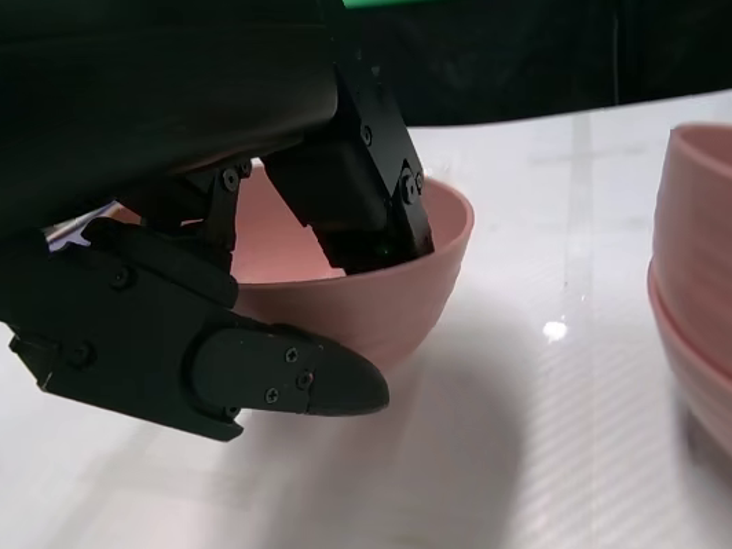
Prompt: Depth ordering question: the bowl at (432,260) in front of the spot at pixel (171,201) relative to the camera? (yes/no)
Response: no

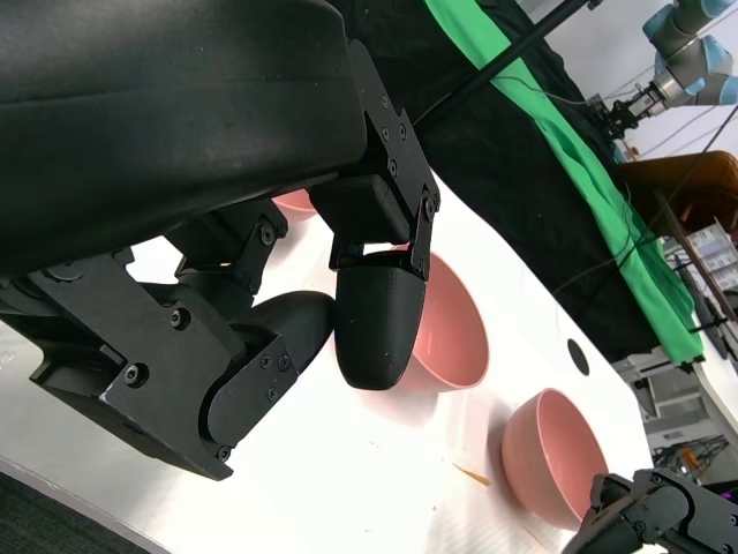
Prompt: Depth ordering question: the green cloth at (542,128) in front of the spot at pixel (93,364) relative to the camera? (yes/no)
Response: no

